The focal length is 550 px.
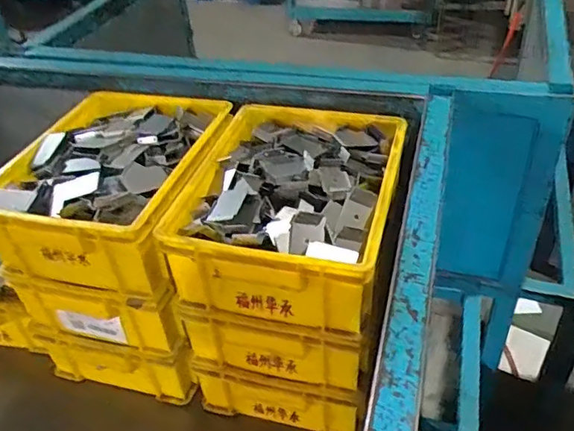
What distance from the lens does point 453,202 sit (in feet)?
3.210

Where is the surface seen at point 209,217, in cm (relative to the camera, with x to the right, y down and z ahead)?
(-9.5, 0.2, 67.4)

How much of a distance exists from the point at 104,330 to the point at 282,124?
1.332ft

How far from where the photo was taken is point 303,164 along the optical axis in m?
0.735

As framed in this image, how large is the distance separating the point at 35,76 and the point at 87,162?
45.4 cm

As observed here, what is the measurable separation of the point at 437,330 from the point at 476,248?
53.9 cm

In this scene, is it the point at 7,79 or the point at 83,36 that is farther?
the point at 83,36

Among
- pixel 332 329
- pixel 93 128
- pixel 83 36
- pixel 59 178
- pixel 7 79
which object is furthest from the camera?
pixel 83 36

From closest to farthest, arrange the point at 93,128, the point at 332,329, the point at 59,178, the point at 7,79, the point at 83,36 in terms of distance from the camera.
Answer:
the point at 332,329 → the point at 59,178 → the point at 93,128 → the point at 7,79 → the point at 83,36

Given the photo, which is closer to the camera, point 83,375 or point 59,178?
point 59,178

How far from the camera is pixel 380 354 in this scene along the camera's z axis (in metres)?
0.462

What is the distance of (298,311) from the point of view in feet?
2.188

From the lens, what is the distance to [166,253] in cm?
67.4

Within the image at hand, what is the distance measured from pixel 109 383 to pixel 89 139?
0.390 metres

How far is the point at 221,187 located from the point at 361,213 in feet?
0.643

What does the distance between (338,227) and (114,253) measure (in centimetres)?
27.9

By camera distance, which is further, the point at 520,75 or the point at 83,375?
the point at 520,75

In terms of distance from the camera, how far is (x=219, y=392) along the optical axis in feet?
2.790

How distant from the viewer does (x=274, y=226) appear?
0.646m

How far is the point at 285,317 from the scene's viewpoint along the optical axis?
2.237 feet

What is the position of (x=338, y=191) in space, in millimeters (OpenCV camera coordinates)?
(65, -31, 704)

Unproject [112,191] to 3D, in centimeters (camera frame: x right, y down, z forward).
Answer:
(-22.4, -3.1, 71.0)

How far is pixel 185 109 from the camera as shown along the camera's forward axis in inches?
34.32
